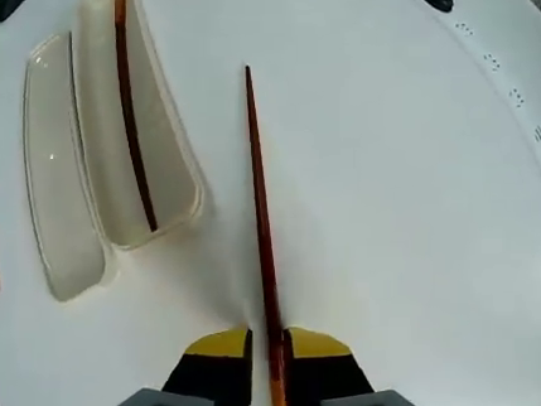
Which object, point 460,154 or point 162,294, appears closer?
point 162,294

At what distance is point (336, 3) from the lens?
16.6cm

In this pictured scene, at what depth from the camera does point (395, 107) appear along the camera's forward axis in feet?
0.484

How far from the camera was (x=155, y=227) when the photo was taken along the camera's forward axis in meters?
0.128

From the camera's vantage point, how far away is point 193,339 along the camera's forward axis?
0.391 ft

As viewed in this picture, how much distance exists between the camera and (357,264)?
5.08 inches

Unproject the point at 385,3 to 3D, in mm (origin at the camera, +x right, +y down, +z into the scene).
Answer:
(103, -178, 171)

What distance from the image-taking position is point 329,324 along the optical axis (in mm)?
123

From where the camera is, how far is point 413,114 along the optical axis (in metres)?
0.148

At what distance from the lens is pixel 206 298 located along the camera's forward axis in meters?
0.123

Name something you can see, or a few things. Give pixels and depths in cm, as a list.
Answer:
- cutlery case (154,156): 13.4 cm

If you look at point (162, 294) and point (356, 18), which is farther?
point (356, 18)

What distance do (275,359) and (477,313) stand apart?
0.134 m

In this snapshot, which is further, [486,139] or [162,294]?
[486,139]

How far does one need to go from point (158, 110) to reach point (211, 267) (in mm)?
95

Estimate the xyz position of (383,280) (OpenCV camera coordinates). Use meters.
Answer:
(0.060, 0.040, 0.128)

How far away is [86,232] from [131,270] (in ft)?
0.123

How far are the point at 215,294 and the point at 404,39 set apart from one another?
222 mm
